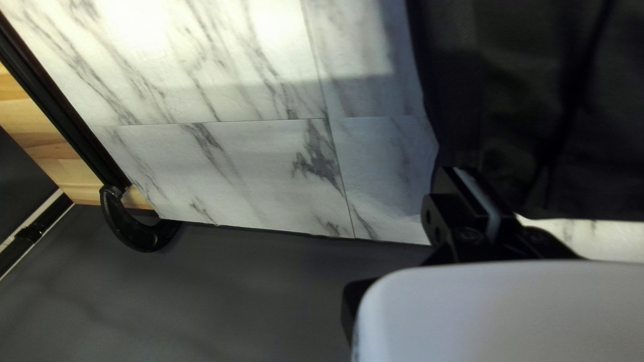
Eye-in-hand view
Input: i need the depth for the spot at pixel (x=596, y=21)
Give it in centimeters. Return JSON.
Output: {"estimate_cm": 17.7}
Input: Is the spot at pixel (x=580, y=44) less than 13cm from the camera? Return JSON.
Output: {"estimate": false}
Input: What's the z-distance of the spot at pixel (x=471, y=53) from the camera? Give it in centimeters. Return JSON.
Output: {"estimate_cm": 20.3}
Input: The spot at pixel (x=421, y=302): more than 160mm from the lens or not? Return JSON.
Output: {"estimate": false}
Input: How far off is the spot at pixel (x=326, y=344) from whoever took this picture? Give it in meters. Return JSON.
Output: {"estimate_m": 0.335}
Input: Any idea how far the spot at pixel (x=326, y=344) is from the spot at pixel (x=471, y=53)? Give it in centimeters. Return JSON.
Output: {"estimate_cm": 27.4}
